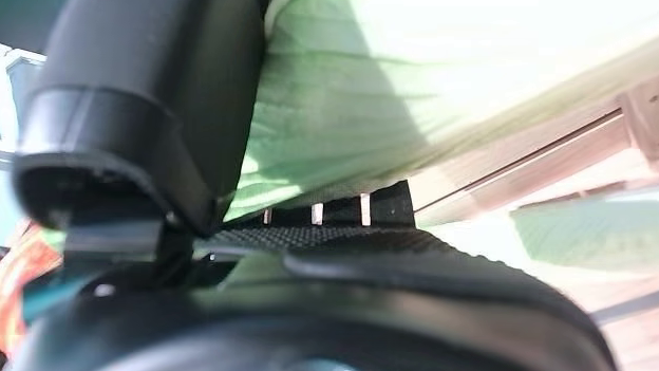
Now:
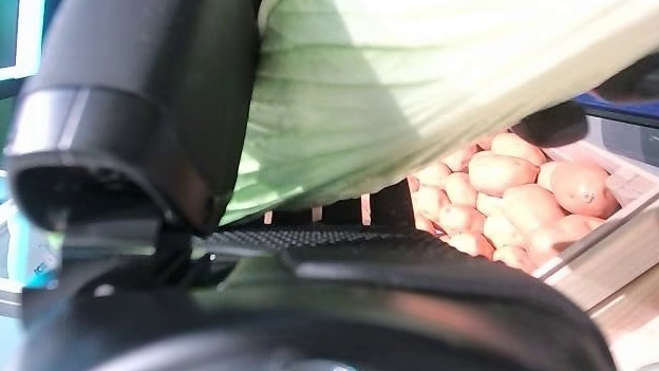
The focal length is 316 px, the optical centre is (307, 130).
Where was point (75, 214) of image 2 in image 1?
on the gripper
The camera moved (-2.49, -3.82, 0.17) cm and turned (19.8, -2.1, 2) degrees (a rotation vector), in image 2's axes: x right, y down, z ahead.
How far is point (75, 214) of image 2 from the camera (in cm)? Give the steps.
Same point in image 1: it moves with the camera, so can't triangulate
Depth ≈ 5.3 cm
